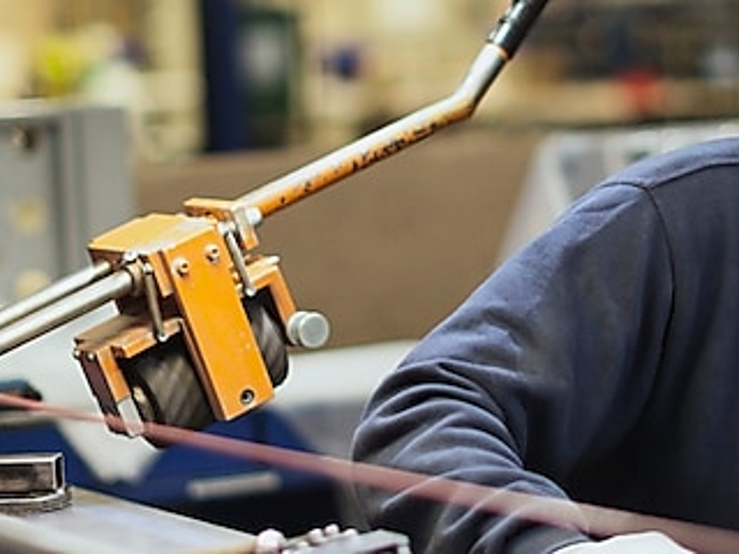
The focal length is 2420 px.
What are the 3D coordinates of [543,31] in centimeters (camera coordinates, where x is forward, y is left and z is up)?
(853, -62, 87)

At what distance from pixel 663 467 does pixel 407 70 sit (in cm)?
698

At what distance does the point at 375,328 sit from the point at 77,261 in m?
1.85

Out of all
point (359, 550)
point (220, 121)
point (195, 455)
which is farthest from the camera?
point (220, 121)

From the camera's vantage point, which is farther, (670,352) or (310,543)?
(670,352)

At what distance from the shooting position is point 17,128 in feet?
11.7

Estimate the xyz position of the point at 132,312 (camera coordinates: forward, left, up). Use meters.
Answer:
(1.75, 0.17, -0.03)

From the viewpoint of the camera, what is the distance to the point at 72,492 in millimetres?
1613

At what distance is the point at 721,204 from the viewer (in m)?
1.80

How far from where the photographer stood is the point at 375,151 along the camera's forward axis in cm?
191

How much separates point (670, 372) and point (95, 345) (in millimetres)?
429

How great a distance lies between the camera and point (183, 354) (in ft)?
5.71

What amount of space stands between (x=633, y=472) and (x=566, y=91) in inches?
264

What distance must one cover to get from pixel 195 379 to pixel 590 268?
294 mm

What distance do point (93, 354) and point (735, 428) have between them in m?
0.49

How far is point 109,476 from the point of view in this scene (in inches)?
116

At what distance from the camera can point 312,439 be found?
3233 mm

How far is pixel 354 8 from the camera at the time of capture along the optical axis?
8.81 metres

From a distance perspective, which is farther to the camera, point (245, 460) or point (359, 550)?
point (245, 460)

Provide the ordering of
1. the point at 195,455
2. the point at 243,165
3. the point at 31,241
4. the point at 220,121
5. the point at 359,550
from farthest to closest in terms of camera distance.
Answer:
the point at 220,121 → the point at 243,165 → the point at 31,241 → the point at 195,455 → the point at 359,550

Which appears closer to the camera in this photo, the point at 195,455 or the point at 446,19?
the point at 195,455

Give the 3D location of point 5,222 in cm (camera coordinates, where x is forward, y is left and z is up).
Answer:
(357, 53, 8)

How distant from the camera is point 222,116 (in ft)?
20.9
